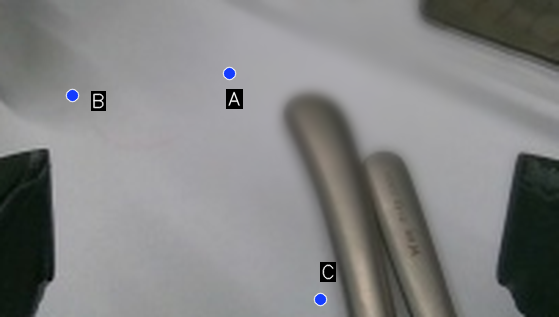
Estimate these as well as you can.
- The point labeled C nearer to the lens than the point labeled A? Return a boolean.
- true
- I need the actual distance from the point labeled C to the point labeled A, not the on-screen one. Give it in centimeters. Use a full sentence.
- The 3D distance between the point labeled C and the point labeled A comes to 9.4 cm.
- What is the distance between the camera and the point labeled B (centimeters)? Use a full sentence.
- The point labeled B appears at a camera distance of 21.4 cm.
